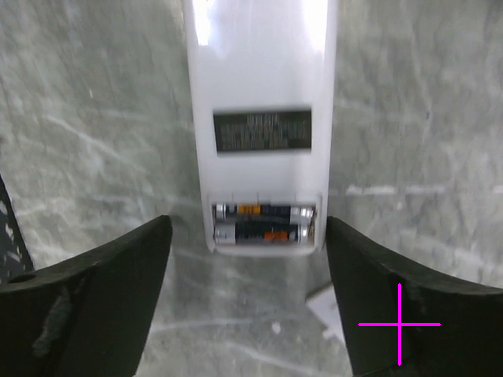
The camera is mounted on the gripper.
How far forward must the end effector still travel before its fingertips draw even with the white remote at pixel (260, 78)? 0.8 inches.
